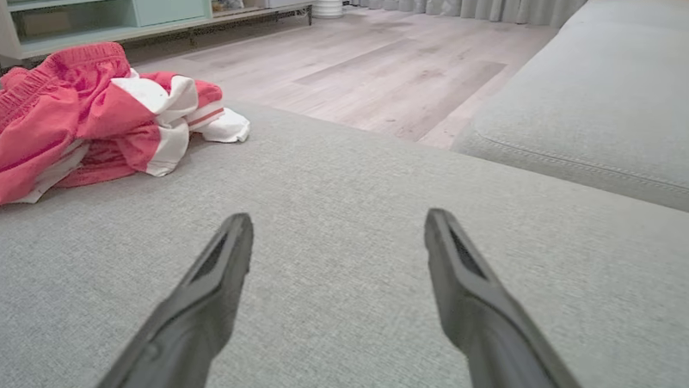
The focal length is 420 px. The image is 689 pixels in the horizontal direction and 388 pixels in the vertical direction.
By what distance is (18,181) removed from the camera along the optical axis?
1.035 feet

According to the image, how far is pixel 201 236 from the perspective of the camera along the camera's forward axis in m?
0.295

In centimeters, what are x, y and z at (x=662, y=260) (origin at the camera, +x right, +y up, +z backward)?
(21.0, -4.4, -28.2)

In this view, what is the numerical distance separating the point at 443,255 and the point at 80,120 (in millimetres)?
363

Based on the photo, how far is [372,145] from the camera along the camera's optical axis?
1.478ft

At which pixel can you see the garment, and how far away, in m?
[48,127], 0.323 m

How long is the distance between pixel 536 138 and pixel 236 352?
19.16 inches

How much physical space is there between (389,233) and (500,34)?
3141mm

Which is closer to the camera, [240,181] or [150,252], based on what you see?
[150,252]

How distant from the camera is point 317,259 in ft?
0.898

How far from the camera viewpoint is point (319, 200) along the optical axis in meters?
0.335

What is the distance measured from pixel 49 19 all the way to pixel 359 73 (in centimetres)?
149.5

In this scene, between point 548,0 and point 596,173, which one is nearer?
point 596,173

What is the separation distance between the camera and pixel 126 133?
350mm

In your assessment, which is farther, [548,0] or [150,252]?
[548,0]

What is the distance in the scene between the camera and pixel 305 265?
26.9 cm

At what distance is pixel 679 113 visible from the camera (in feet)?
1.910

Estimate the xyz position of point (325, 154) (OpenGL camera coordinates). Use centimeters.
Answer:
(-1.9, 3.9, -41.5)
